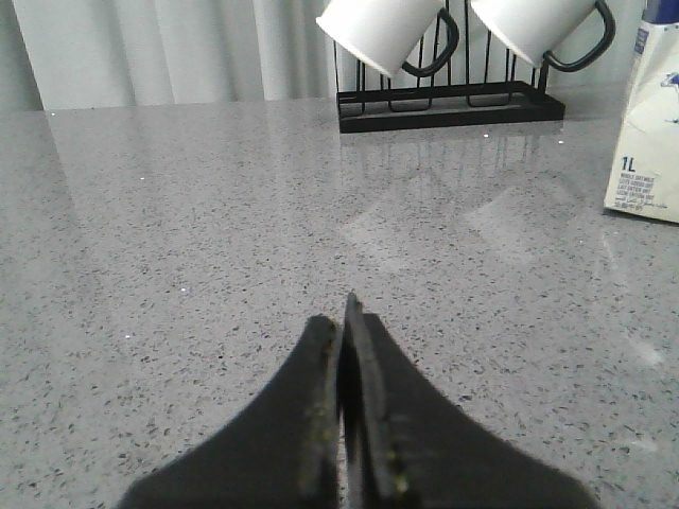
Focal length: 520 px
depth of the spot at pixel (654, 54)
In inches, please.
11.2
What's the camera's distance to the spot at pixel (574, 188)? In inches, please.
14.8
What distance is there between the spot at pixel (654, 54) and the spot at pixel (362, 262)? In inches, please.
7.7
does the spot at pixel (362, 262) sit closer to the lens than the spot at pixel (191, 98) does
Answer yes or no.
yes
